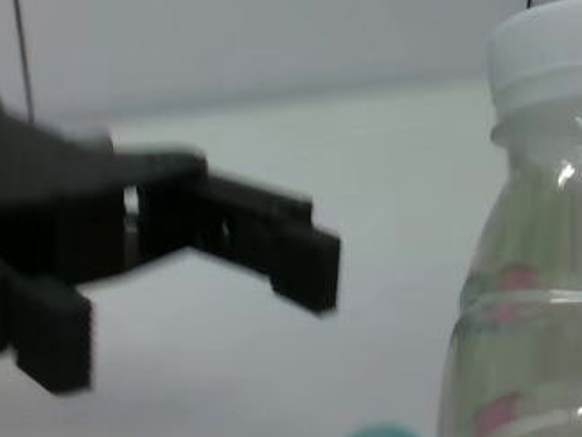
[request] How much distance separates the camera from the spot at [372, 71]? Roughly is fine.
[reply] about 87 centimetres
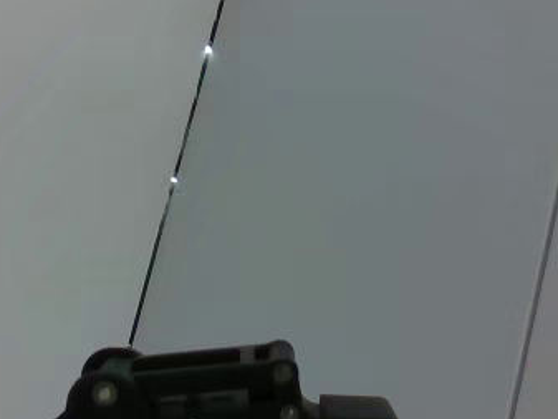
[request] How much distance separates the camera from the spot at [494, 17]? Roughly is fine.
[reply] about 68 centimetres
